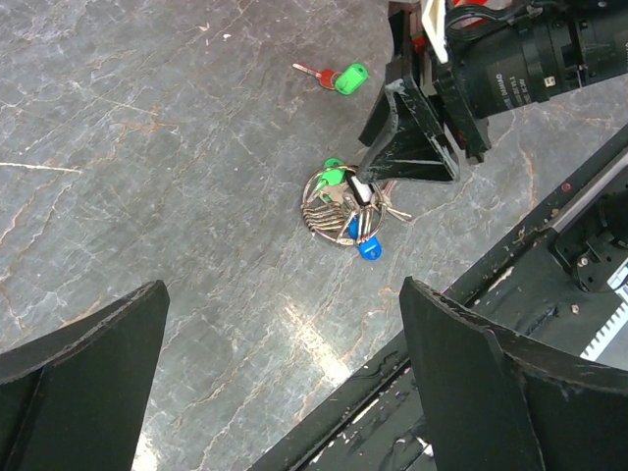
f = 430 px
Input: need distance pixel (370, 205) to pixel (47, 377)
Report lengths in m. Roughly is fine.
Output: 0.38 metres
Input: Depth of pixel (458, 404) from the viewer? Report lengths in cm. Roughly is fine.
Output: 10 centimetres
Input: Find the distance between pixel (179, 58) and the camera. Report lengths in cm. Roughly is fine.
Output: 42 centimetres
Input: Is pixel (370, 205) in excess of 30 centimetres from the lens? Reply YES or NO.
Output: YES
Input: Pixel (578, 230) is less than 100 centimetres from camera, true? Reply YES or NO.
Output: YES
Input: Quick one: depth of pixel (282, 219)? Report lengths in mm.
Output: 406 millimetres
